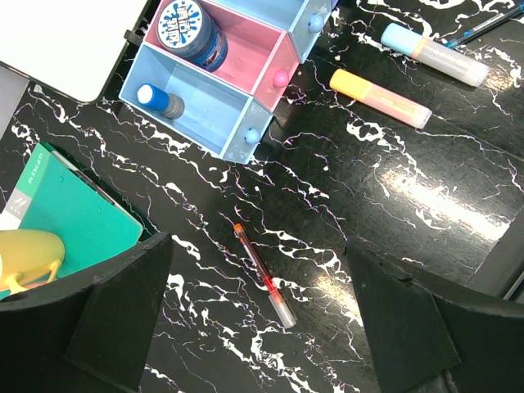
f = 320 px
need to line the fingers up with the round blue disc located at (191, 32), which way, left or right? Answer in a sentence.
Aligning the TCP with the round blue disc located at (191, 32) requires a shift to the left.
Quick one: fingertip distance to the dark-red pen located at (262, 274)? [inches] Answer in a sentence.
Distance from the claw tips to the dark-red pen located at (262, 274) is estimated at 10.1 inches.
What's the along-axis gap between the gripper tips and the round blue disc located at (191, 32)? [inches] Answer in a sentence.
Moving straight along its axis, the tool tip reaches the level of the round blue disc located at (191, 32) after 11.8 inches.
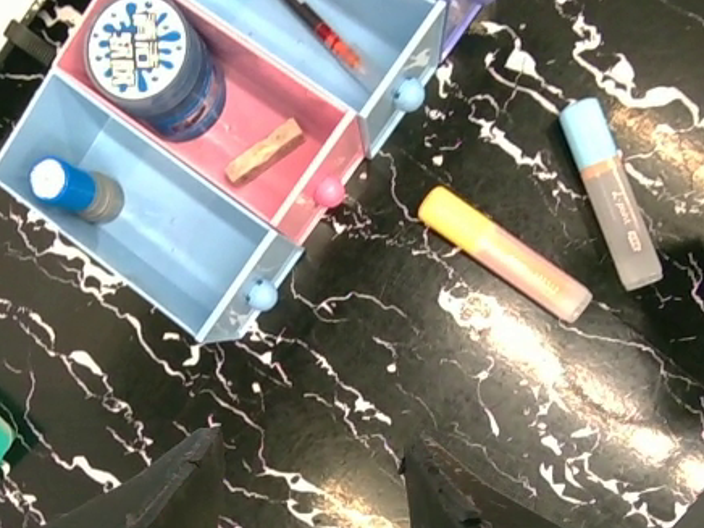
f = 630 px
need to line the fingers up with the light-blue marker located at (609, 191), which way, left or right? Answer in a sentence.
Aligning the TCP with the light-blue marker located at (609, 191) requires a shift to the right.
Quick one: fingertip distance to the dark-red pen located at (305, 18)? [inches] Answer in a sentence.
Distance from the claw tips to the dark-red pen located at (305, 18) is estimated at 13.7 inches.
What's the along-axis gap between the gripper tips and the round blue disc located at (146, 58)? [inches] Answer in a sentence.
Moving straight along its axis, the tool tip reaches the level of the round blue disc located at (146, 58) after 10.8 inches.
